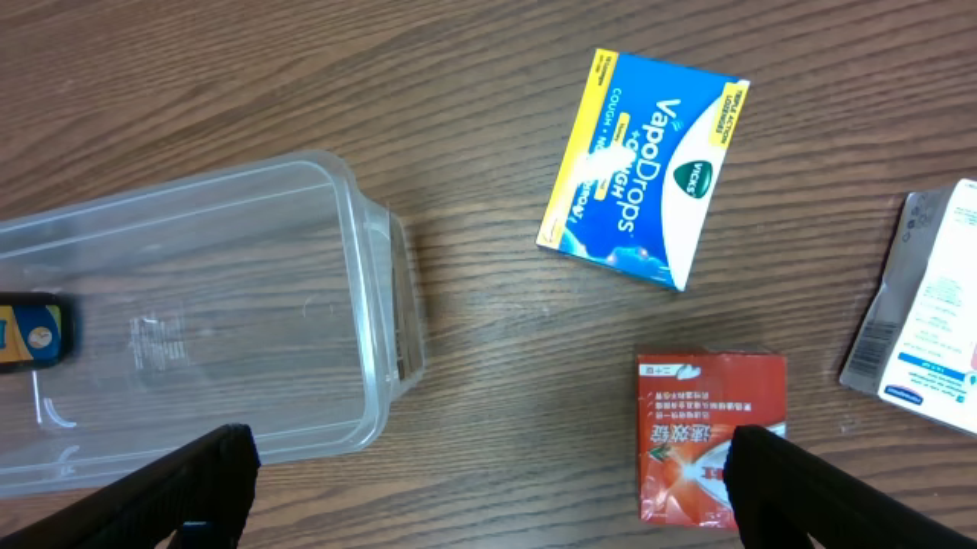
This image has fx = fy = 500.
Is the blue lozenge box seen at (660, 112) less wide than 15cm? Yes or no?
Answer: yes
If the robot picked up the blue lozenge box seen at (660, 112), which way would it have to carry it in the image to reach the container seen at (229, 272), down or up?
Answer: down
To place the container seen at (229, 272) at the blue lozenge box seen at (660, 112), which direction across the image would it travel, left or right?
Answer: right
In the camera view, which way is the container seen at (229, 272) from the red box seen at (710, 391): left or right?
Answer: left
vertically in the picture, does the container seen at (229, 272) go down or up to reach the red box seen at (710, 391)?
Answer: down
